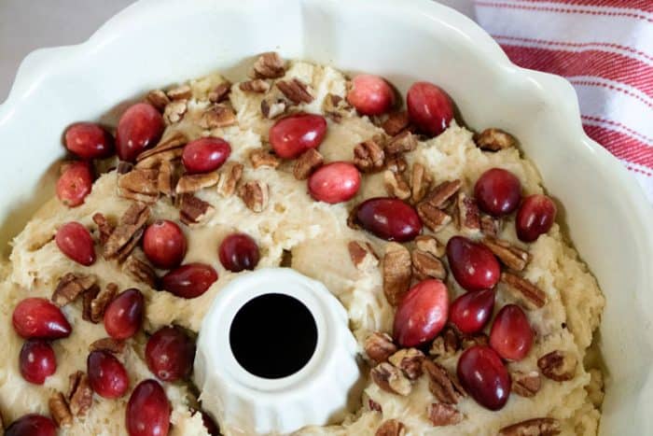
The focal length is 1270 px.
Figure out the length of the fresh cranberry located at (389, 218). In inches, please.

About 0.8 inches

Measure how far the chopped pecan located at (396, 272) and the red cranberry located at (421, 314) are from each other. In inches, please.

About 0.6 inches

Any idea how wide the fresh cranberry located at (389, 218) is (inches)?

About 0.5 inches

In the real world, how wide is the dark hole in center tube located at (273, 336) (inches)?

About 0.9 inches

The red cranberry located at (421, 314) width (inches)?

About 0.5 inches

